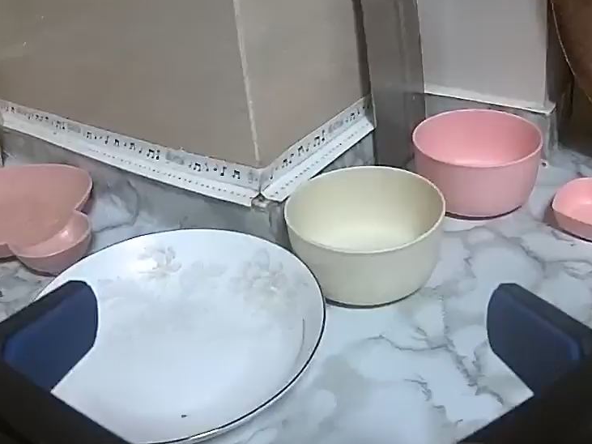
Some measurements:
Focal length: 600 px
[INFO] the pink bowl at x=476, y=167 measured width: 10.1 centimetres.
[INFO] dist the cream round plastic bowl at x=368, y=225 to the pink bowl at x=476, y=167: 9.5 centimetres.
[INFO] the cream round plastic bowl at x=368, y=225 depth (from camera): 46.3 centimetres.
